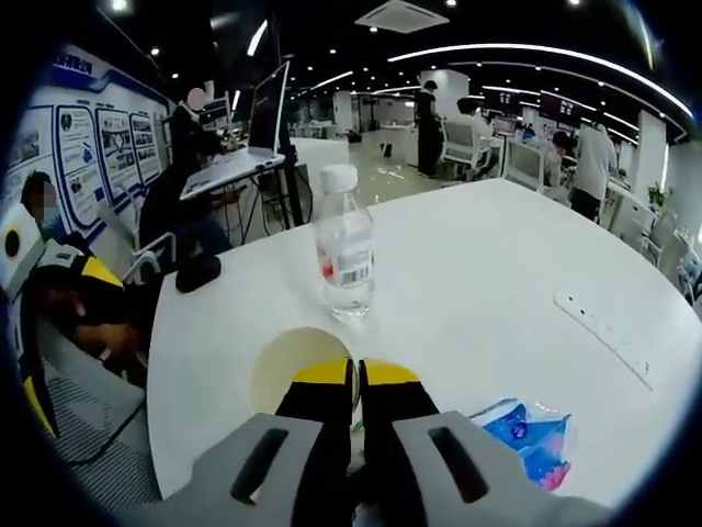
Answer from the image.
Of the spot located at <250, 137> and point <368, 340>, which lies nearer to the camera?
point <368, 340>
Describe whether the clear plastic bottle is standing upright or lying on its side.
The clear plastic bottle is standing upright.
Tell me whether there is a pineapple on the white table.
No, there is no pineapple on the white table.
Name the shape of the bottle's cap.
Short and cylindrical
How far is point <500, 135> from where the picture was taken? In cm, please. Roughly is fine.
255 cm
